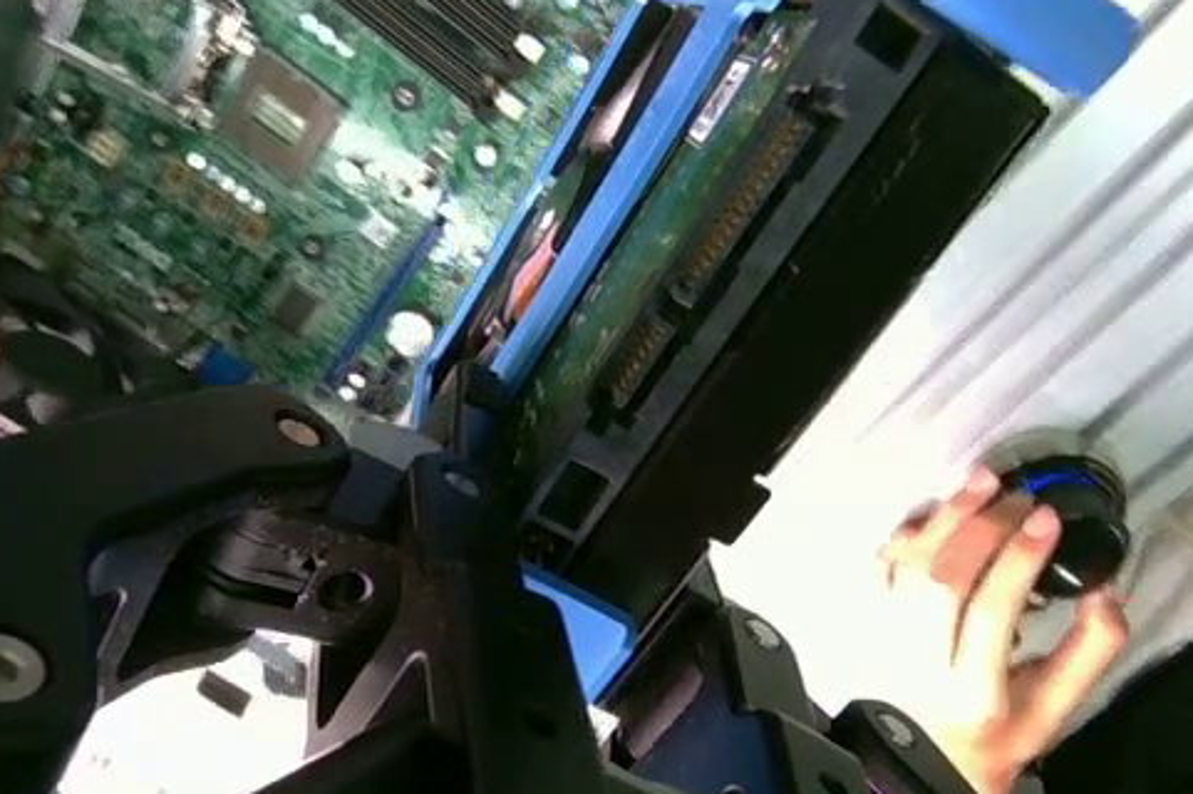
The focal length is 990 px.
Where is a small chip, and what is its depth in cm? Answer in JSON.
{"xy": [298, 306], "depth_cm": 43.6}
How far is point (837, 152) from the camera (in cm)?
10.6
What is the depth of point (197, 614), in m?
0.10
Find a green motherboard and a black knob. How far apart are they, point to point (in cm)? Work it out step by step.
Green motherboard: at (271, 165), depth ≈ 40.6 cm
Black knob: at (1085, 492), depth ≈ 41.9 cm
Offset across the image ≈ 37.2 cm
Depth offset = 41.9 - 40.6 = 1.3 cm
Distance = √(offset across the image² + depth offset²) = √(37.2² + 1.3²) = 37.2 cm
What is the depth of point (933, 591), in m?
0.43
